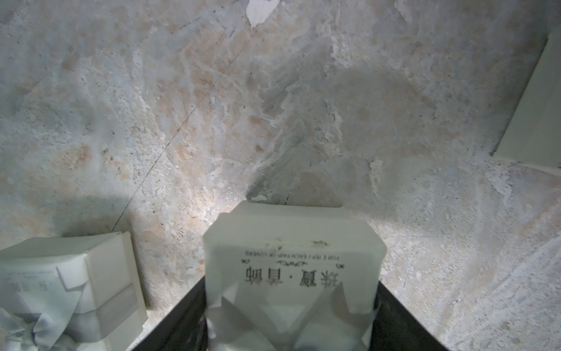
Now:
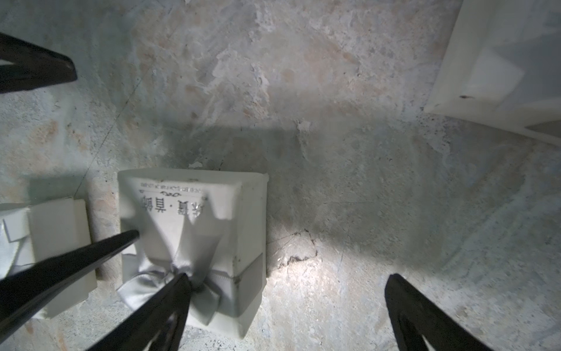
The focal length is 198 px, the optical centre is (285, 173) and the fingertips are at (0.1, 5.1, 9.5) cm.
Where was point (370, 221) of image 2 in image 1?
[433, 252]
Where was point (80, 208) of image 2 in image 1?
[127, 242]
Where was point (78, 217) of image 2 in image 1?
[126, 252]
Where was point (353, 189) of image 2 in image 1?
[420, 225]
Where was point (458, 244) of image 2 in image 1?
[508, 271]
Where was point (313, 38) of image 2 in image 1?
[392, 79]
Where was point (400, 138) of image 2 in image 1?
[467, 180]
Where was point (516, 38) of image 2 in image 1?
out of view
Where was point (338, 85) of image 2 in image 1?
[413, 127]
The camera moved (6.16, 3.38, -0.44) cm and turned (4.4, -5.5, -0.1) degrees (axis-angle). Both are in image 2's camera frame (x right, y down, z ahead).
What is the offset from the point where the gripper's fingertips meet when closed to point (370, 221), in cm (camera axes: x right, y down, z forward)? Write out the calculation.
Same point in image 1: (433, 252)
Lens distortion: small
Corrected for the turn = (433, 252) rotated by (-4.4, 5.5, 0.1) degrees = (471, 278)
Disparity in x = 471 − 370 = 101 px
Pixels from centre = 471 − 285 = 186 px
Depth = (focal length × move right − pixels from centre × move ahead) / disparity = (198 × 6.16 − 186 × (-0.44)) / 101 = (1219.68 − (-81.84)) / 101 = 1301.52 / 101 = 12.9 cm
Right of the camera ≈ 5.6 cm
Down from the camera ≈ 2.9 cm
From the fingertips = (right, down, depth) − fingertips = (5.6, 2.9, 12.9) − (0.1, 5.1, 9.5) = (5.5, -2.2, 3.4) cm
Between the fingers? no
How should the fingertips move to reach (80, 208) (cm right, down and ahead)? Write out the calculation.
Same point in image 1: (127, 242)
Lens distortion: small
Corrected for the turn = (127, 242) rotated by (-4.4, 5.5, 0.1) degrees = (152, 254)
Disparity in x = 152 − 80 = 72 px
Pixels from centre = 152 − 285 = -133 px
Depth = (focal length × move right − pixels from centre × move ahead) / disparity = (198 × 6.16 − (-133) × (-0.44)) / 72 = (1219.68 − 58.52) / 72 = 1161.16 / 72 = 16.1 cm
Right of the camera ≈ -16.8 cm
Down from the camera ≈ 2.7 cm
From the fingertips = (right, down, depth) − fingertips = (-16.8, 2.7, 16.1) − (0.1, 5.1, 9.5) = (-16.9, -2.4, 6.6) cm
Between the fingers? no
